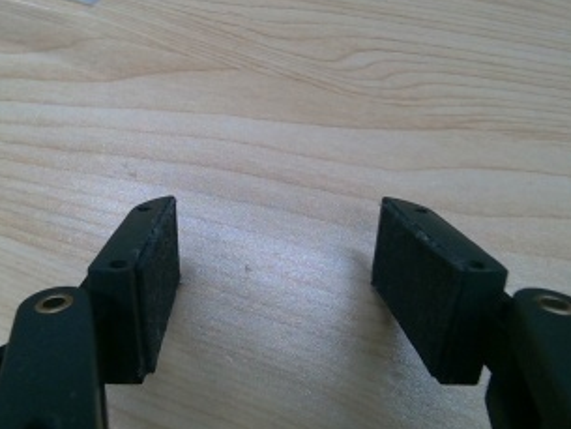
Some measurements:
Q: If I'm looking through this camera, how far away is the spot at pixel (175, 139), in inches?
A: 5.1 in.
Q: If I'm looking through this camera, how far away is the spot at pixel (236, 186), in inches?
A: 4.9 in.
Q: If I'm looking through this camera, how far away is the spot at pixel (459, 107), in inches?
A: 5.8 in.
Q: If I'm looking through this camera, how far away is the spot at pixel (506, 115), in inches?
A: 5.9 in.
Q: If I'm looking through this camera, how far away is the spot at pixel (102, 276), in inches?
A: 2.5 in.
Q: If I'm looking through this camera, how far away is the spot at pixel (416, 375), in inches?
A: 4.0 in.
